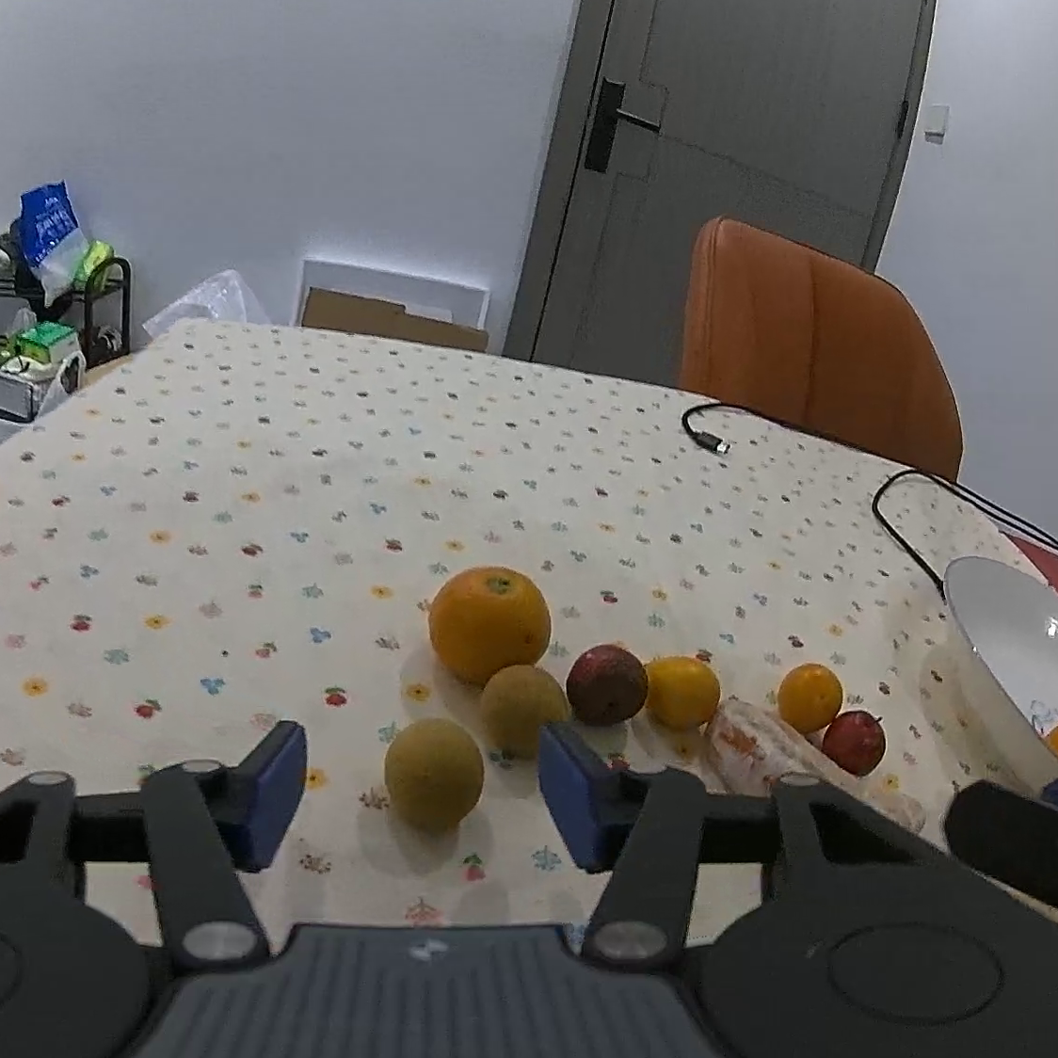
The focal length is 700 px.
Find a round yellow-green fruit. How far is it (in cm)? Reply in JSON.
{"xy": [431, 772], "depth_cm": 17.1}
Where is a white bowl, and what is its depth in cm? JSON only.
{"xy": [1022, 653], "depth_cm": 28.9}
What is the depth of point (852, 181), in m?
1.322
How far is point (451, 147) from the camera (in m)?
1.423
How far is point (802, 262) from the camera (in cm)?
64.5
